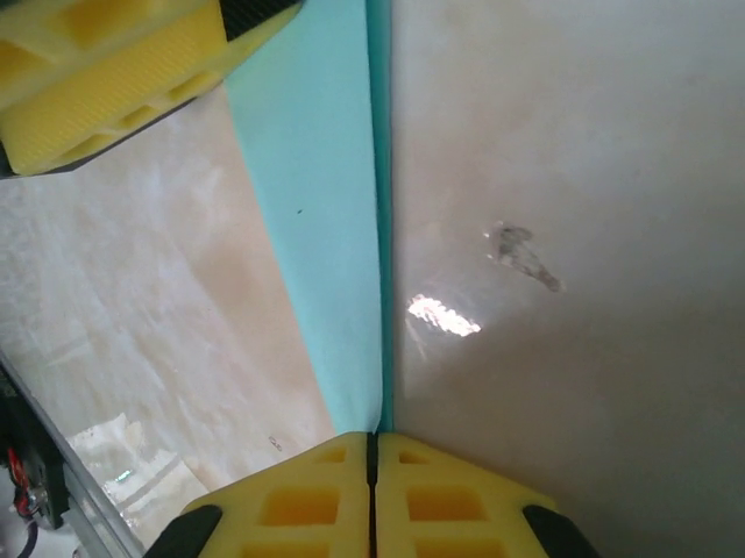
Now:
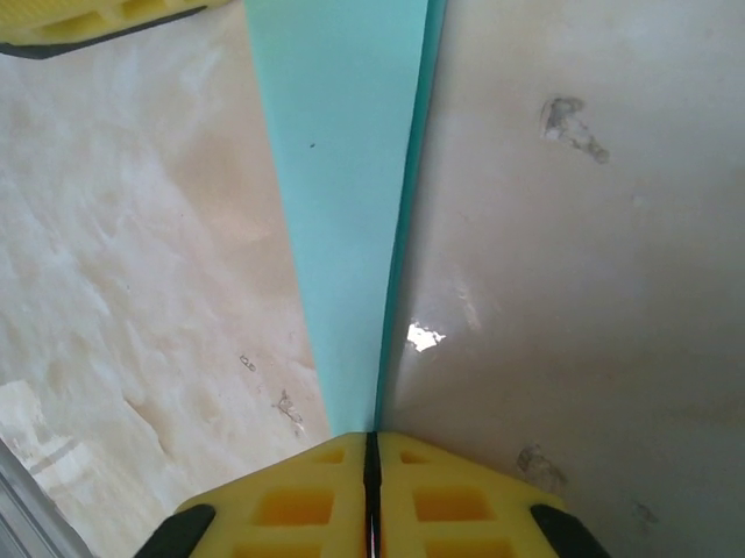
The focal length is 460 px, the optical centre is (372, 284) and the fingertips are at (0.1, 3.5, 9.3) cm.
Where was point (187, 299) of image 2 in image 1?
[222, 382]
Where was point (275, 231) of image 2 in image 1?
[285, 328]
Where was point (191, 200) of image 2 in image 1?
[214, 297]
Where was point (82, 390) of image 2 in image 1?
[150, 449]
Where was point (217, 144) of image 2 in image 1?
[228, 252]
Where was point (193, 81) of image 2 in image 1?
[203, 194]
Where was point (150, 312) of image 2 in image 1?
[195, 390]
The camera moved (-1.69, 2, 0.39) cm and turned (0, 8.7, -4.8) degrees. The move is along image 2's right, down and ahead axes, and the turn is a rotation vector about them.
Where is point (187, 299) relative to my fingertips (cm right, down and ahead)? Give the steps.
Match in image 1: (222, 382)
Lens distortion: small
Corrected for the turn = (222, 382) rotated by (0, -8.7, 4.8) degrees = (132, 372)
Disparity in y = 372 - 299 = 73 px
Pixels from centre = 372 - 284 = 88 px
Depth = (focal length × move down - pixels from centre × move ahead) / disparity = (460 × 2 - 88 × 0.39) / 73 = (920 - 34.32) / 73 = 885.68 / 73 = 12.1 cm
Right of the camera = (x - centre x) × depth / focal length = (187 - 372) × 12.1 / 460 = -4.9 cm
Down from the camera = (y - centre y) × depth / focal length = (299 - 284) × 12.1 / 460 = 0.4 cm
Offset = (right, down, depth) - fingertips = (-4.9, 0.4, 12.1) - (0.1, 3.5, 9.3) = (-5.0, -3.1, 2.8) cm
Between the fingers? no
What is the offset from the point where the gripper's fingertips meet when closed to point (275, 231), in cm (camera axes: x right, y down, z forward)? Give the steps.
Match in image 1: (285, 328)
Lens distortion: small
Corrected for the turn = (285, 328) rotated by (0, -8.7, 4.8) degrees = (206, 319)
Disparity in y = 319 - 231 = 88 px
Pixels from centre = 319 - 284 = 35 px
Depth = (focal length × move down - pixels from centre × move ahead) / disparity = (460 × 2 - 35 × 0.39) / 88 = (920 - 13.65) / 88 = 906.35 / 88 = 10.3 cm
Right of the camera = (x - centre x) × depth / focal length = (275 - 372) × 10.3 / 460 = -2.2 cm
Down from the camera = (y - centre y) × depth / focal length = (231 - 284) × 10.3 / 460 = -1.2 cm
Offset = (right, down, depth) - fingertips = (-2.2, -1.2, 10.3) - (0.1, 3.5, 9.3) = (-2.3, -4.7, 1.0) cm
Between the fingers? no
